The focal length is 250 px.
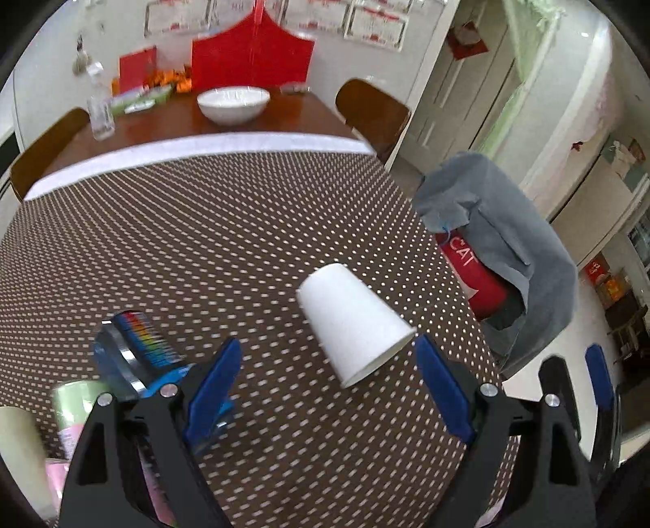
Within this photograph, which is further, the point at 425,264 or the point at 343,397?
the point at 425,264

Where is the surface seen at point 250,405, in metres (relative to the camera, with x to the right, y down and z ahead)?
(-0.061, 0.107, 0.174)

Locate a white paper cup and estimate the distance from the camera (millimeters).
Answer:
(351, 320), 164 millimeters

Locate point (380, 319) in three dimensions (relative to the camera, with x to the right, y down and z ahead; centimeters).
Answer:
(3.6, 3.1, 16.3)

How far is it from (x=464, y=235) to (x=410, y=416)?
0.44m

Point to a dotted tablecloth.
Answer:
(202, 243)

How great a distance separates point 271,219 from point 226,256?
76 mm

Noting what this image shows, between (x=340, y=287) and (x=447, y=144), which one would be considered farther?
(x=447, y=144)

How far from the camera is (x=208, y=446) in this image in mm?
145

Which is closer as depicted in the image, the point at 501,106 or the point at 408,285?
the point at 408,285

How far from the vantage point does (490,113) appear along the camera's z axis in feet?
4.20

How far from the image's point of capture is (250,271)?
9.67 inches

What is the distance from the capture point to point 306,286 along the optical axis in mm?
192

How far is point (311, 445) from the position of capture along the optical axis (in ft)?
0.54

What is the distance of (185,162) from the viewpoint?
333mm

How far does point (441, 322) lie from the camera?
26.0 cm

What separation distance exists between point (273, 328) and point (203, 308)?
69mm

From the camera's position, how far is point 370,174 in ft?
1.35

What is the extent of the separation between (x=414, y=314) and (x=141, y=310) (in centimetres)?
28.3
